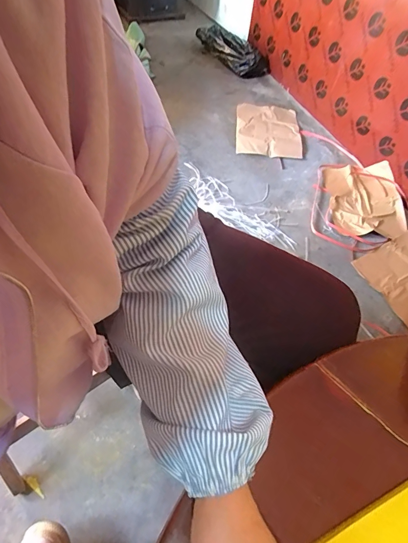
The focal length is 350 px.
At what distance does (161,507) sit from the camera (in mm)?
749

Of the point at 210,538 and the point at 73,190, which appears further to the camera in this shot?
the point at 210,538

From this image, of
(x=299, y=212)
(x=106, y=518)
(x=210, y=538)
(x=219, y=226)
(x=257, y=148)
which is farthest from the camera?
(x=257, y=148)

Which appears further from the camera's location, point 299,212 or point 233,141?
point 233,141

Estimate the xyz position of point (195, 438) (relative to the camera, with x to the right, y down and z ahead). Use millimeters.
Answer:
(-7, 127, 269)

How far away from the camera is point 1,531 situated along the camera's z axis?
2.265 feet

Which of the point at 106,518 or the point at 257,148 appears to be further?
the point at 257,148

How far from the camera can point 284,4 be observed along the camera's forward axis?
5.068 feet

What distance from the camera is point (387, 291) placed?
1.114 m

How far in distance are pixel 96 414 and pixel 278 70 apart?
171.2cm

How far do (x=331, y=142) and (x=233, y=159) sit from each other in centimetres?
44.3

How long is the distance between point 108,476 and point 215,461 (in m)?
0.611

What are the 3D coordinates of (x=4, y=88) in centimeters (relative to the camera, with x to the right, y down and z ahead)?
(-7.9, -7.3, 14.0)

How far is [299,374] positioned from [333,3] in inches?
58.90

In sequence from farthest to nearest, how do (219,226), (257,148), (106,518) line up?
(257,148) → (106,518) → (219,226)

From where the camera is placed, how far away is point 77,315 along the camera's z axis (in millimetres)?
226

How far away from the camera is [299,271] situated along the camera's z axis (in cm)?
45.8

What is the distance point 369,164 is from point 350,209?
26.8 centimetres

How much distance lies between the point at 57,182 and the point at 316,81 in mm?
1675

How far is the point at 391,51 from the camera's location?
1198mm

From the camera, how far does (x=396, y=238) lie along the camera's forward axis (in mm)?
1205

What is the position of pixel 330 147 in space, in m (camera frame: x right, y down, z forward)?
(0.537, -0.529, 1.505)

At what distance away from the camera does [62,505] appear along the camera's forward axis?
0.721 m
